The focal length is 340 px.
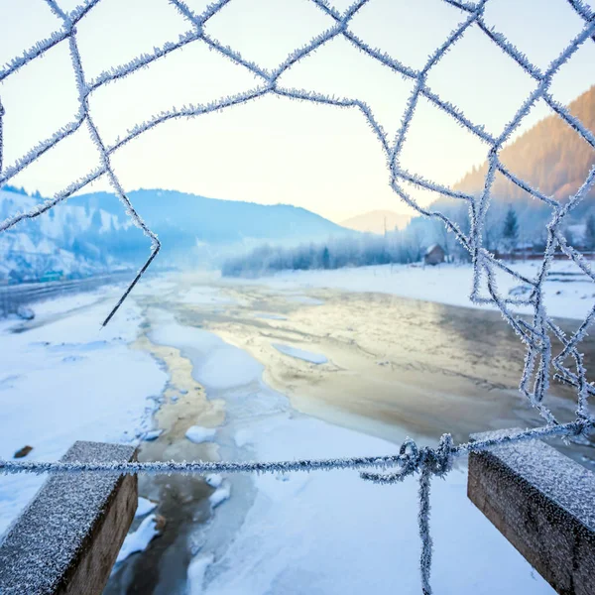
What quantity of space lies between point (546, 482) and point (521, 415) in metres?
6.93

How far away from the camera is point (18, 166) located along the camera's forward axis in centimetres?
102

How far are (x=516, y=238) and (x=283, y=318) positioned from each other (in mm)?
53658

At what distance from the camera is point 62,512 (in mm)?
1625

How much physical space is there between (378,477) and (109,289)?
5636 cm

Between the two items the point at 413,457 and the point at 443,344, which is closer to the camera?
the point at 413,457

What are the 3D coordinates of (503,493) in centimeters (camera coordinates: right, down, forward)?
(110, 105, 181)

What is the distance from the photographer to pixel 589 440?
6074 millimetres

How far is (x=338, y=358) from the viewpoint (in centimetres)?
1170

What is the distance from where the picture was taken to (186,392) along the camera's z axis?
8.77 metres

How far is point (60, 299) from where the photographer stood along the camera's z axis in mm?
35188

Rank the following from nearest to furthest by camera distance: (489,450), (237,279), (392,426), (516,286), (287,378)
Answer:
(489,450) → (392,426) → (287,378) → (516,286) → (237,279)

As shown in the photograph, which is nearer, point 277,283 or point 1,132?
point 1,132

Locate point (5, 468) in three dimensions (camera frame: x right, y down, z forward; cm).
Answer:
(-99, 58, 114)

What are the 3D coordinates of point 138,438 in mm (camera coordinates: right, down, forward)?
(-2988, 2653, 6332)

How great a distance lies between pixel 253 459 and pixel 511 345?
11.9 metres

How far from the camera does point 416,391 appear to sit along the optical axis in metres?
8.71

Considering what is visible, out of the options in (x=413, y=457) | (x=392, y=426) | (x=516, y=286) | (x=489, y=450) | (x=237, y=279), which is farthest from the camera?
(x=237, y=279)

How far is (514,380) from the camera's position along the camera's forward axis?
942 cm

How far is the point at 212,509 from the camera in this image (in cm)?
443

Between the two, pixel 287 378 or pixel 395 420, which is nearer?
pixel 395 420

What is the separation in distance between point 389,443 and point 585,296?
73.1 ft

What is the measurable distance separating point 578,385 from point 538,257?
46143 millimetres
